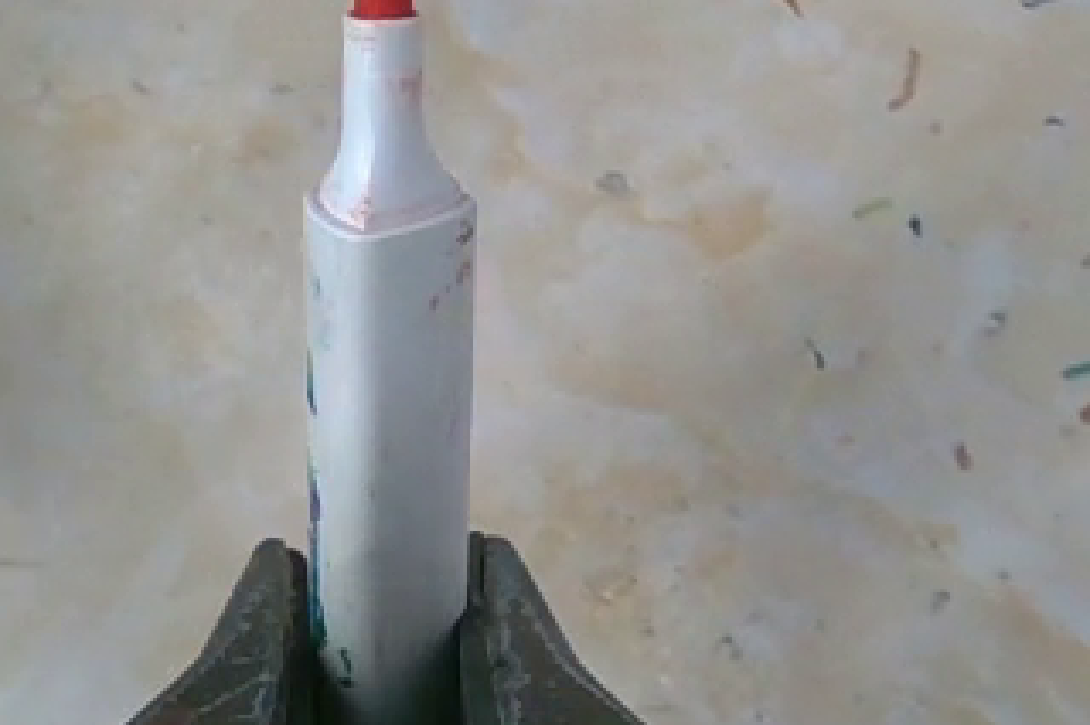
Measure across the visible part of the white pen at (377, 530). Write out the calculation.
True span ≈ 1.2 cm
Edge pixels: (311, 530), (468, 530)
Span in the image = 468 - 311 = 157 px
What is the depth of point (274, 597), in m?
0.120
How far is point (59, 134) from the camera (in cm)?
37.0
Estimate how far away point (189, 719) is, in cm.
9.6
